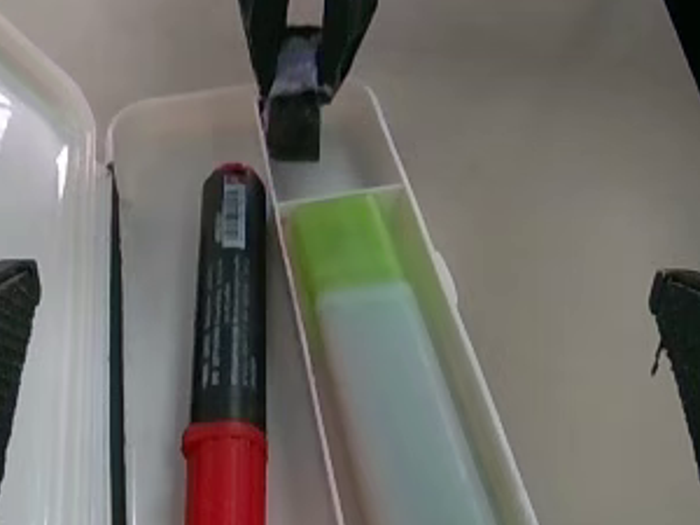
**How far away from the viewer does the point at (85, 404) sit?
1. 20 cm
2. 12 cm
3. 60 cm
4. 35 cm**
1

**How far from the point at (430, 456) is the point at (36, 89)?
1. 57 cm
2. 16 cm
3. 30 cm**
2

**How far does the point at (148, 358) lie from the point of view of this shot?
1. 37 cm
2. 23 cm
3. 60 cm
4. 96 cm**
2

